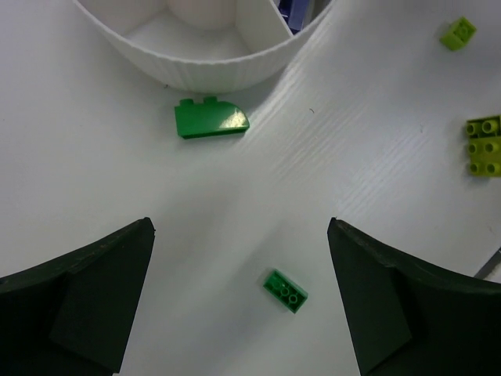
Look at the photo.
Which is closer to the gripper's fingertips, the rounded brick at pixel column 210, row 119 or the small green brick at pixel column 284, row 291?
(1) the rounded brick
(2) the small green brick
1

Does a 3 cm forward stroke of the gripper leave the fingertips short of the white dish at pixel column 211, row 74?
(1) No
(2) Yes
2

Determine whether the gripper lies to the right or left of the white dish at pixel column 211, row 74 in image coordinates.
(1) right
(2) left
1

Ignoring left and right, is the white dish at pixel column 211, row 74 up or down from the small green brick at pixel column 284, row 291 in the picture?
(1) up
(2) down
1

